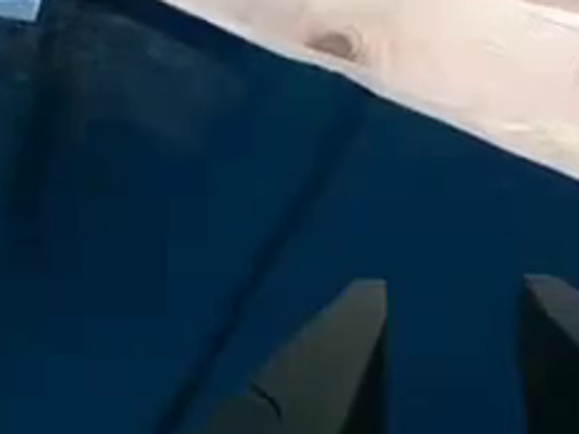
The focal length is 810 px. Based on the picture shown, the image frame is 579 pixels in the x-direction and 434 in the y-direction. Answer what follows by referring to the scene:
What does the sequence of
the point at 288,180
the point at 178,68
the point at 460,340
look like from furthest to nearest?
the point at 178,68 > the point at 288,180 > the point at 460,340

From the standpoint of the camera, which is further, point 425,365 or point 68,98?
point 68,98

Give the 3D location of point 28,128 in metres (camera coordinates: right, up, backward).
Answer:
(-0.127, 0.044, -0.411)

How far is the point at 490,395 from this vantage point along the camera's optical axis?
24.4cm

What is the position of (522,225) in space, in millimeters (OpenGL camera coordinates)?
(76, -3, -257)

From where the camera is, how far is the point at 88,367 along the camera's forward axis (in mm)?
352

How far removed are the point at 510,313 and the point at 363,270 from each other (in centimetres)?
5.9

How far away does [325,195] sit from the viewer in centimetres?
31.2

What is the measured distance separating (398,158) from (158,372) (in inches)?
4.99

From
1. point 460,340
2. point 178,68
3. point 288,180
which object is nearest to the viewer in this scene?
point 460,340

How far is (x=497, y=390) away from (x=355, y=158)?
0.352 ft

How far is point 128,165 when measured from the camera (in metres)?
0.38

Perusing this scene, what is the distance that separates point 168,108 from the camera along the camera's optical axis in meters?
0.38

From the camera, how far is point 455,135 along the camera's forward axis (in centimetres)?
28.5

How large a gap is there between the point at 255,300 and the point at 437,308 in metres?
0.08

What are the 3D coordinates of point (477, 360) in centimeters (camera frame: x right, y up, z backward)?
(5.9, -4.5, -25.0)

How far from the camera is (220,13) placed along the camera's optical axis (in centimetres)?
39.4

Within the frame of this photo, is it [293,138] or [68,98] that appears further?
[68,98]

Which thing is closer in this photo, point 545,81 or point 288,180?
point 545,81

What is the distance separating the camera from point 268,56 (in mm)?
359

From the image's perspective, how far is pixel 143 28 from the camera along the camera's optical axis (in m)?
0.40

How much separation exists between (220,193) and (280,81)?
0.179ft

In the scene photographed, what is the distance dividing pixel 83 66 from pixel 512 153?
227 mm
